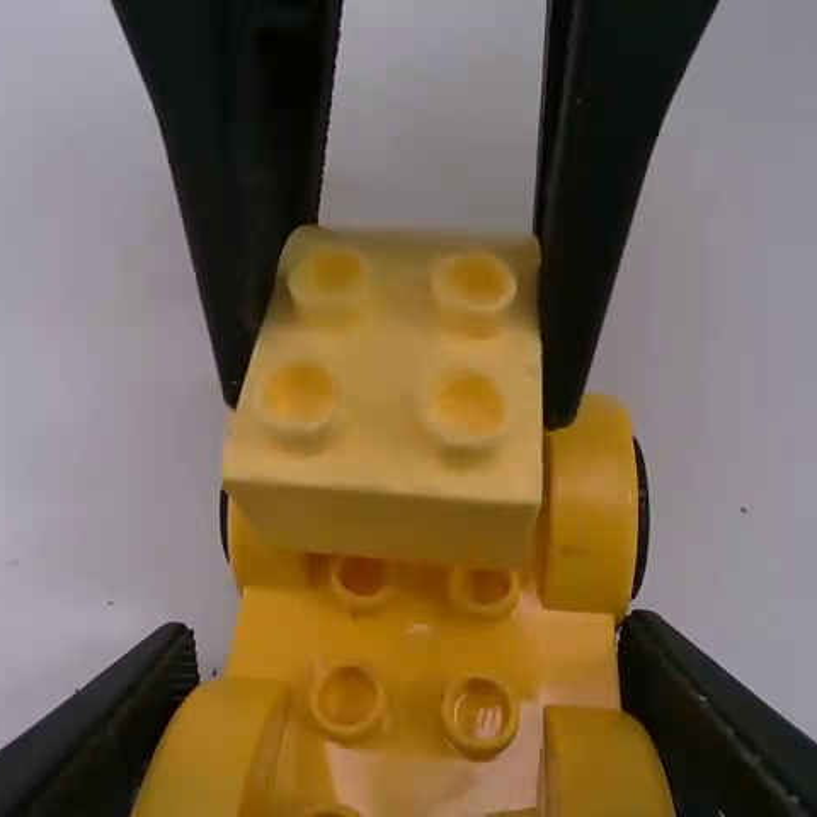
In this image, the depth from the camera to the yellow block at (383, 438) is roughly three inches.
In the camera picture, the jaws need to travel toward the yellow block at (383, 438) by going up.
